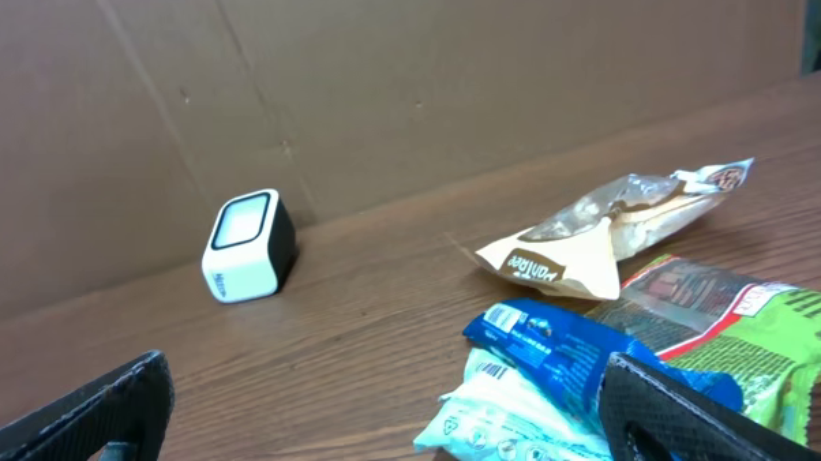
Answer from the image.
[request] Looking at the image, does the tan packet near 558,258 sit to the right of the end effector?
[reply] Yes.
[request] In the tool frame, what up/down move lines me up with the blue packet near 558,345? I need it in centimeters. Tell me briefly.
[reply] You'd move 10.2 centimeters down.
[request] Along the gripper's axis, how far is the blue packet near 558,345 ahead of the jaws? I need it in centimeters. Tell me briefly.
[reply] 12.6 centimeters along the approach axis.
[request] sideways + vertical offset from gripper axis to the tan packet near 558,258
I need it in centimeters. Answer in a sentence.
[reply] It's 13.2 centimeters right and 10.0 centimeters down in the gripper's frame.
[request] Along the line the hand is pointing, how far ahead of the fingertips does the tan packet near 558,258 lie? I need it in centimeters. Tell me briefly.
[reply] Approximately 22.1 centimeters.
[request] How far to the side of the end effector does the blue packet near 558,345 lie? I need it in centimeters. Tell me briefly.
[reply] I'd say 9.9 centimeters right.
